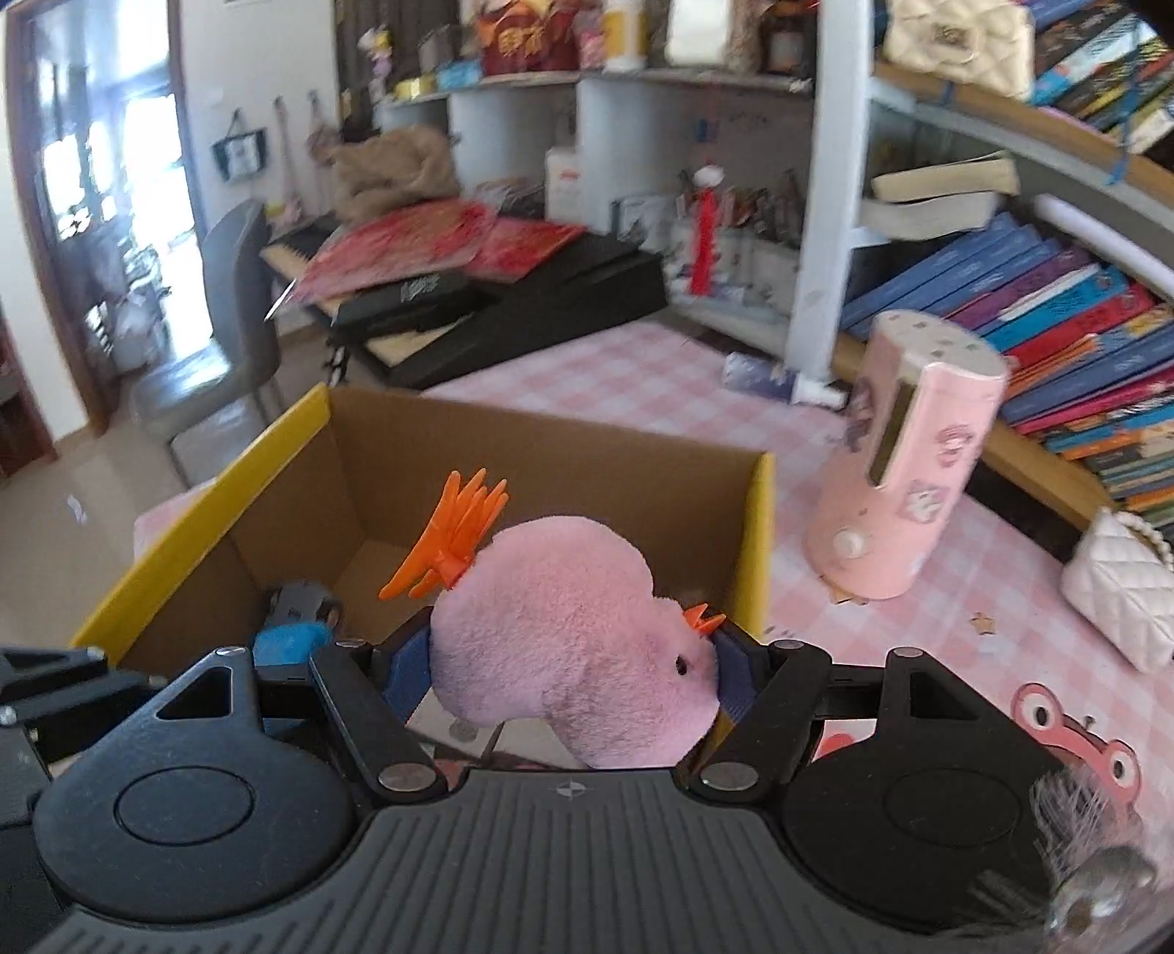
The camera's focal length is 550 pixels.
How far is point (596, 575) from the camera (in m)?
0.11
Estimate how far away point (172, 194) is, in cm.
219.3
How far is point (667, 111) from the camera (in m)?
0.69
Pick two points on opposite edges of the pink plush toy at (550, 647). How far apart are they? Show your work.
Physical size ≈ 4.5 cm
Endpoints: (519, 718), (606, 527)
Apparent size = sqrt((606 - 519)^2 + (718 - 527)^2) = 210 px
